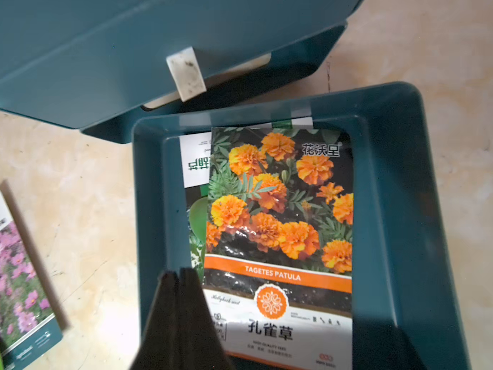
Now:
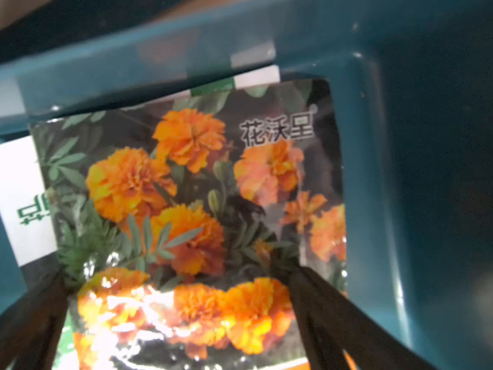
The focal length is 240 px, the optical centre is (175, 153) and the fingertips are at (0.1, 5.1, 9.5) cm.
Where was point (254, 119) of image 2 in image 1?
[309, 143]
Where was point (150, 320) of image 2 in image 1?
[243, 226]
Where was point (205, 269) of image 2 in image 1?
[274, 208]
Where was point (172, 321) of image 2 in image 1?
[253, 230]
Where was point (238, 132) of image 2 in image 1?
[301, 147]
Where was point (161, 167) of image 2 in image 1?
[262, 155]
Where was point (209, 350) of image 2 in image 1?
[269, 249]
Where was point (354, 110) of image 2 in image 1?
[361, 149]
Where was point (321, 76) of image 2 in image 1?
[342, 128]
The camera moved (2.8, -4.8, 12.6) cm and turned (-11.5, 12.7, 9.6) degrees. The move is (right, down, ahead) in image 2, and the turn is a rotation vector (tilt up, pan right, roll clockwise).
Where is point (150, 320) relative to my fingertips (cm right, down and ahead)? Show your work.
In image 1: (243, 226)
Lens distortion: small
With the camera's turn undone = (243, 226) rotated by (11.5, -12.7, -9.6) degrees = (193, 167)
Parallax in y = 167 - 320 = -153 px
Pixels from centre = 167 - 153 = 14 px
Depth = (focal length · move down - pixels from centre · move ahead) / parallax = (240 · (-4.8) - 14 · 12.6) / (-153) = (-1152 - 176.4) / (-153) = -1328.4 / (-153) = 8.7 cm
Right of the camera ≈ -0.9 cm
Down from the camera ≈ 5.6 cm
Offset = (right, down, depth) - fingertips = (-0.9, 5.6, 8.7) - (0.1, 5.1, 9.5) = (-1.0, 0.5, -0.8) cm
Between the fingers? yes
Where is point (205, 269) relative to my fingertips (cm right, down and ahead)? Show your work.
In image 1: (274, 208)
Lens distortion: small
With the camera's turn undone = (274, 208) rotated by (11.5, -12.7, -9.6) degrees = (218, 146)
Parallax in y = 146 - 269 = -123 px
Pixels from centre = 146 - 153 = -7 px
Depth = (focal length · move down - pixels from centre · move ahead) / parallax = (240 · (-4.8) - (-7) · 12.6) / (-123) = (-1152 - (-88.2)) / (-123) = -1063.8 / (-123) = 8.6 cm
Right of the camera ≈ 1.1 cm
Down from the camera ≈ 3.9 cm
Offset = (right, down, depth) - fingertips = (1.1, 3.9, 8.6) - (0.1, 5.1, 9.5) = (1.0, -1.2, -0.9) cm
Between the fingers? maybe
